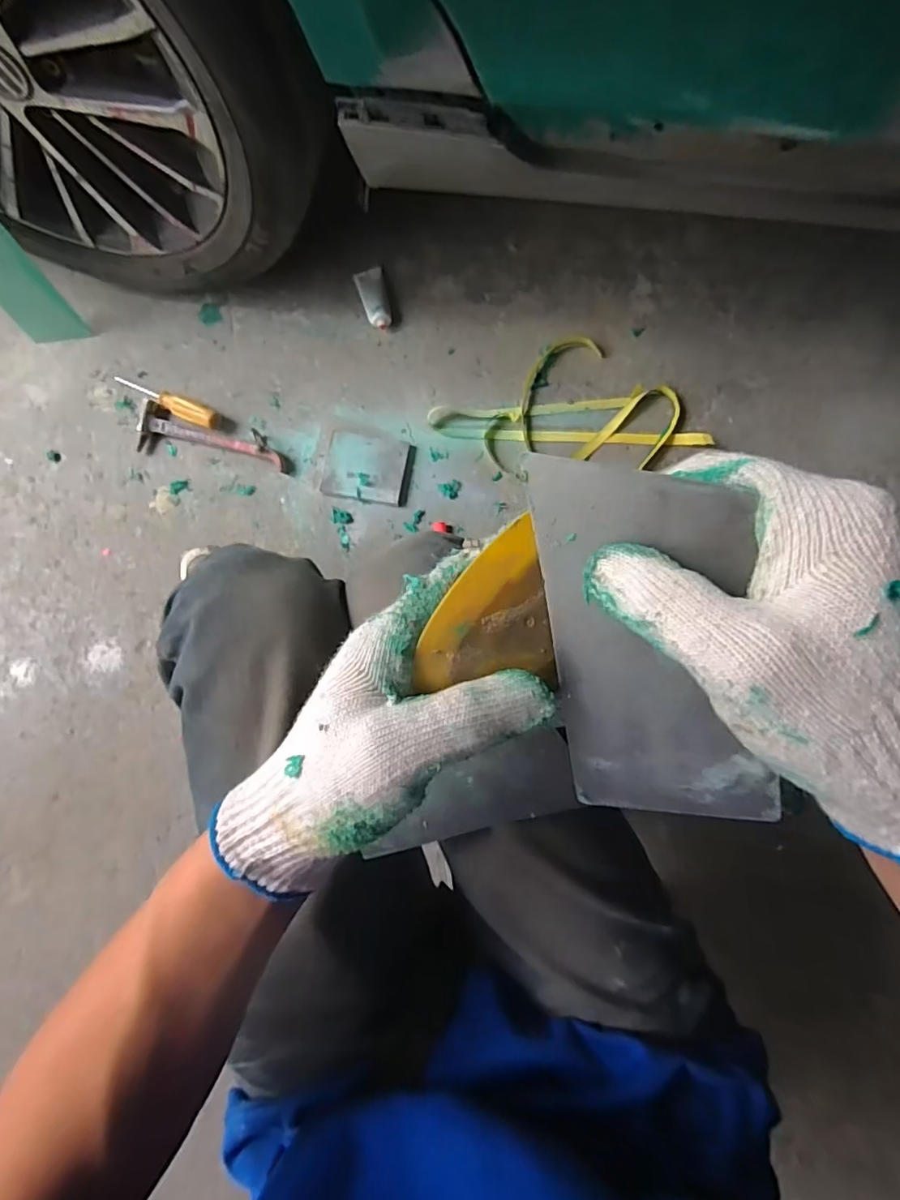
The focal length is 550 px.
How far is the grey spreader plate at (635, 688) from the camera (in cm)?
19.8
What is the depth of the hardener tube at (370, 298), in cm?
85.6
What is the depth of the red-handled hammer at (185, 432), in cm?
83.2
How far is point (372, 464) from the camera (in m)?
0.812
